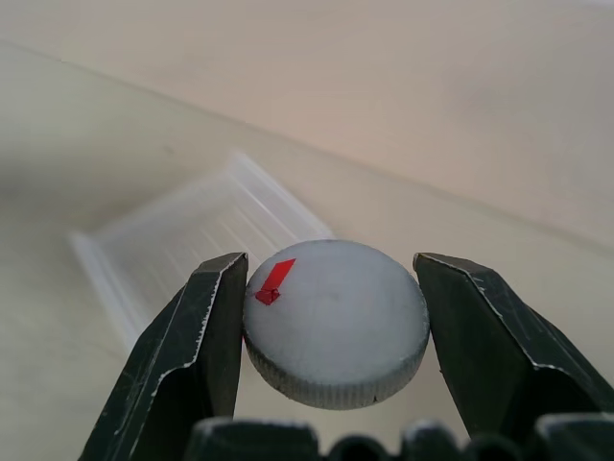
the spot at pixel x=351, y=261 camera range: 100mm
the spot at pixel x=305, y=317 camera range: 87mm
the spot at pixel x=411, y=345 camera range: 82mm
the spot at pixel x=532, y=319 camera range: 64mm
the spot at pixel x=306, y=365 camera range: 78mm
